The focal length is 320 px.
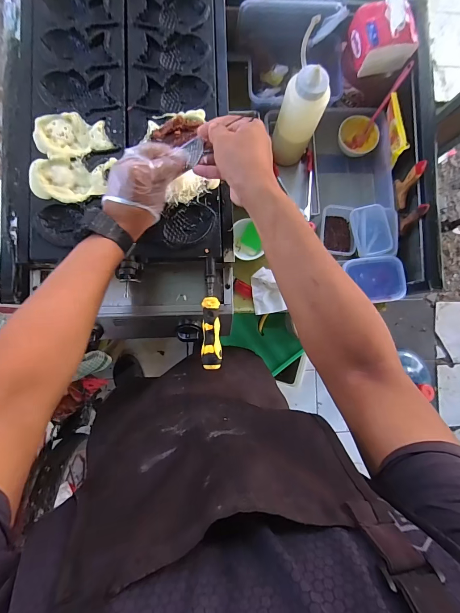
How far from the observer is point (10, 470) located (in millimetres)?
269

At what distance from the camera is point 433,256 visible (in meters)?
0.60

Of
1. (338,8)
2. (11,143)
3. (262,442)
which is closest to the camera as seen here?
(262,442)

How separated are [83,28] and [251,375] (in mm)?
692

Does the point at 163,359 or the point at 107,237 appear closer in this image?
the point at 107,237

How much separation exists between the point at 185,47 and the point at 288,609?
2.450 ft

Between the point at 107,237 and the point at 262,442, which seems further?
the point at 107,237

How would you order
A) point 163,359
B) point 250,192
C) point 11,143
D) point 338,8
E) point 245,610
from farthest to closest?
1. point 163,359
2. point 338,8
3. point 11,143
4. point 250,192
5. point 245,610

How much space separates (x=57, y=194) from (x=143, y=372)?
959 mm

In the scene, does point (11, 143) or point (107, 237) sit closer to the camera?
point (107, 237)

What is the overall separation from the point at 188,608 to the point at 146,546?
42 millimetres

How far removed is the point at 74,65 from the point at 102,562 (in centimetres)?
69.6

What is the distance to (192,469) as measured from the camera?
27.1 centimetres

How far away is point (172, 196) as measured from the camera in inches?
21.10

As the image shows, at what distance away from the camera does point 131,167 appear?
1.361ft

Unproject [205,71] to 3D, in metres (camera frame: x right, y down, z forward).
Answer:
(-0.043, -0.414, 0.559)

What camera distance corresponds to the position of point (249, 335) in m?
0.93

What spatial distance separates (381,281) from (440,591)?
1.900ft

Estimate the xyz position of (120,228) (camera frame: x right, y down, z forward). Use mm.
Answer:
(-145, -104, 421)

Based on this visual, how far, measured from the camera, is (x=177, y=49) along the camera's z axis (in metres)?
0.57

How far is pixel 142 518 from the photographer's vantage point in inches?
9.05

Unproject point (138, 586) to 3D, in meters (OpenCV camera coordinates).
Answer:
(-0.052, 0.158, 0.179)

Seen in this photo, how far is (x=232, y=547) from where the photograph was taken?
203mm
